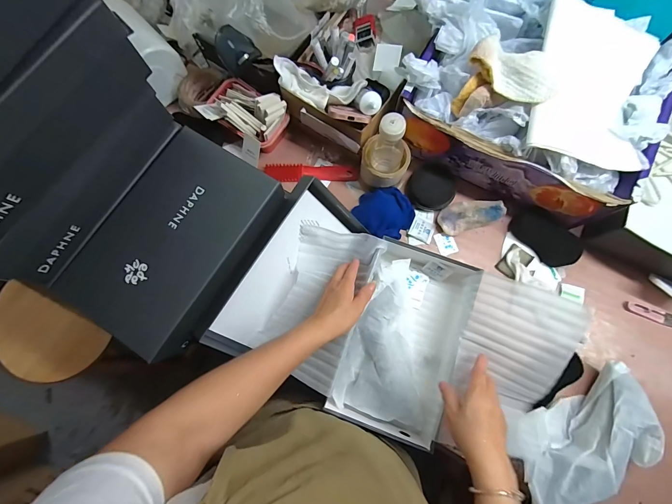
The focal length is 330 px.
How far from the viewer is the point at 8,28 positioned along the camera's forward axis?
28.2 centimetres

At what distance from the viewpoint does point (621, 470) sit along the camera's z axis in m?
0.472

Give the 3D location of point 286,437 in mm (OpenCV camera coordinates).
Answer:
(-55, 205, 361)

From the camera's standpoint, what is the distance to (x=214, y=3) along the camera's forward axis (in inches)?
20.36

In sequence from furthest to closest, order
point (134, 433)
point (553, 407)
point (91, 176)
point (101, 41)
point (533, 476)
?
point (553, 407)
point (533, 476)
point (91, 176)
point (101, 41)
point (134, 433)

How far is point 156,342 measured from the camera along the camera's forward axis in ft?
1.397

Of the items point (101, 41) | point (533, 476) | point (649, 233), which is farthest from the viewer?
point (649, 233)

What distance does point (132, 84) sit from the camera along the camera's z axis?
1.295 feet

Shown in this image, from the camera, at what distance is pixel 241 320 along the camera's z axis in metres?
0.513

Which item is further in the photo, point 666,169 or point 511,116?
point 666,169

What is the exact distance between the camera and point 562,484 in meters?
0.477

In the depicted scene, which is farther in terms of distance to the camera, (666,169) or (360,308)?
(666,169)

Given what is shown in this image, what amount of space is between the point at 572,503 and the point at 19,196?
0.804m

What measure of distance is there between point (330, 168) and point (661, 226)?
644 mm

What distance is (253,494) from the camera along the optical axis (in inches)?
9.47

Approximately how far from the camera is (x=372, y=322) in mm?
524

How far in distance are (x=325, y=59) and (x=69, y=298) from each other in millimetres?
570

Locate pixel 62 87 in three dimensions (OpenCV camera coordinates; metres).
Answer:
(-0.277, -0.166, 0.331)

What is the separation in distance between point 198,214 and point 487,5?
599 millimetres

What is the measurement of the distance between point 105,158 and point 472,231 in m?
0.622

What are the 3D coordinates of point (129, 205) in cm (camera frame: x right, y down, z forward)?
(-30.4, -6.8, 48.0)

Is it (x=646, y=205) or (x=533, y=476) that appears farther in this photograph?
(x=646, y=205)

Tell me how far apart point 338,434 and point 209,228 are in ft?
1.060
